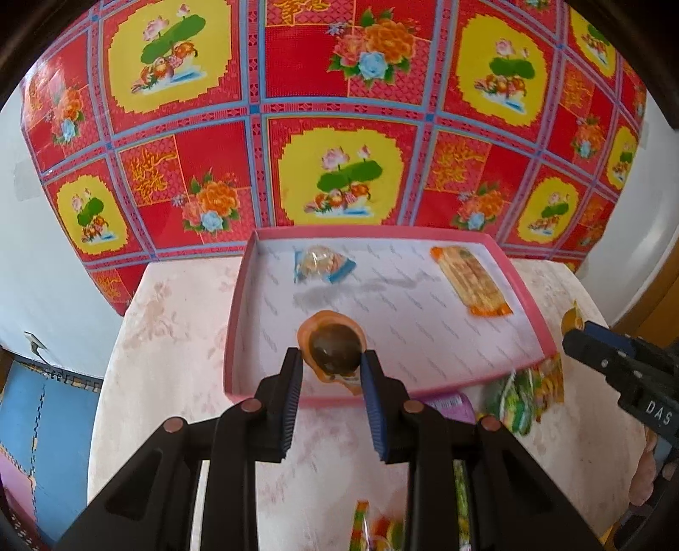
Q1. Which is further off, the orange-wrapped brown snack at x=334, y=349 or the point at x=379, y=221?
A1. The point at x=379, y=221 is farther.

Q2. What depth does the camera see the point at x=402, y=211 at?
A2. It's roughly 25.6 centimeters from the lens.

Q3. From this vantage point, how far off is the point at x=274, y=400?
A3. It's about 8.2 centimeters away.

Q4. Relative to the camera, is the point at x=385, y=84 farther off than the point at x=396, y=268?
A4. nope

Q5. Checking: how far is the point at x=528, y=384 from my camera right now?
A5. The camera is 15.0 centimeters from the point at x=528, y=384.

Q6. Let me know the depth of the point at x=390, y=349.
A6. I'd estimate 20.5 centimeters.

